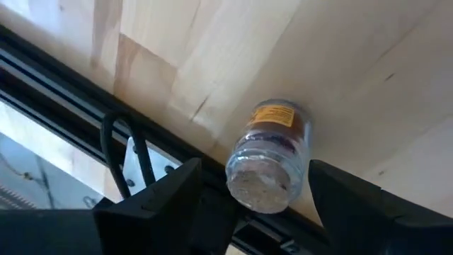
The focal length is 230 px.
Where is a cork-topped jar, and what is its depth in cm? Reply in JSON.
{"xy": [267, 161], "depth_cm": 10.4}
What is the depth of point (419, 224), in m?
0.051
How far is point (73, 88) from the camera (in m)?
0.185
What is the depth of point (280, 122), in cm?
11.9
